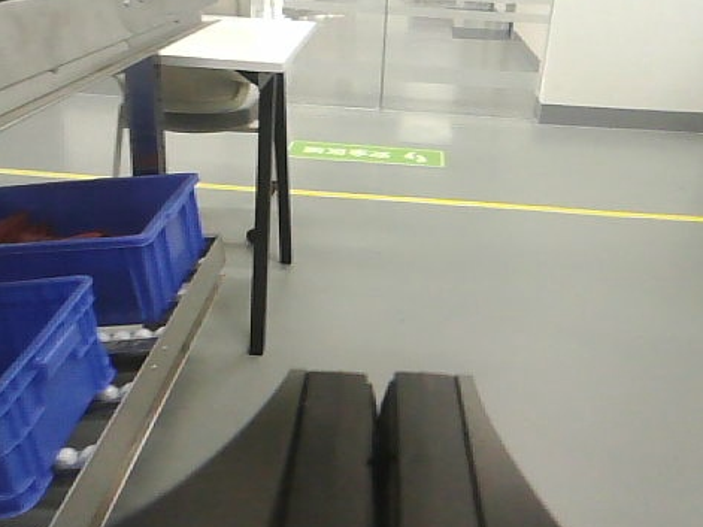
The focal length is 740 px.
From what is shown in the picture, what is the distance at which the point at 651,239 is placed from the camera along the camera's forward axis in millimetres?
2747

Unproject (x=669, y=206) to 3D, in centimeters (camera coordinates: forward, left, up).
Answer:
(310.2, -134.0, 23.9)

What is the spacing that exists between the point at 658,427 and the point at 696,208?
65.30 inches

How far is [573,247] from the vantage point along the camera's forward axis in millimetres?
2651

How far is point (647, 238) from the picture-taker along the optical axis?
2.748m

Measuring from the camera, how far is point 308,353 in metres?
1.992

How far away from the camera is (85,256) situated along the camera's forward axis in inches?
44.05

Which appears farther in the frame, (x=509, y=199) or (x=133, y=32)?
(x=509, y=199)

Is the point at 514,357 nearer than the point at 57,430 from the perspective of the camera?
No

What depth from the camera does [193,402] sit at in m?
1.738

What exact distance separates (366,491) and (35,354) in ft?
2.838

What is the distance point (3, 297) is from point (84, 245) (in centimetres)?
15.8

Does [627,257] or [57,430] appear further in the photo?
[627,257]

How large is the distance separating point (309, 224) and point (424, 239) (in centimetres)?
42.4

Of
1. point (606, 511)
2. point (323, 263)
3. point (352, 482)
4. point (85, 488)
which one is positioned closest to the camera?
point (352, 482)

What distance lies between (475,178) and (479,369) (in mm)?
1521

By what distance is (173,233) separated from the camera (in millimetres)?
1290

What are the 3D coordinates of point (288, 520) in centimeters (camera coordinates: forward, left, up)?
(7.7, 0.7, -2.7)

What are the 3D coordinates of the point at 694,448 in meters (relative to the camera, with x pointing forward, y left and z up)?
(1.662, -0.774, -0.418)

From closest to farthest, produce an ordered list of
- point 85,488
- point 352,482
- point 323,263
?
point 352,482
point 85,488
point 323,263

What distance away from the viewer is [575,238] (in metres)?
2.720

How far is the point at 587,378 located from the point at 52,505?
1394 millimetres

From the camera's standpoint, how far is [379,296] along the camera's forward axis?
7.490 ft
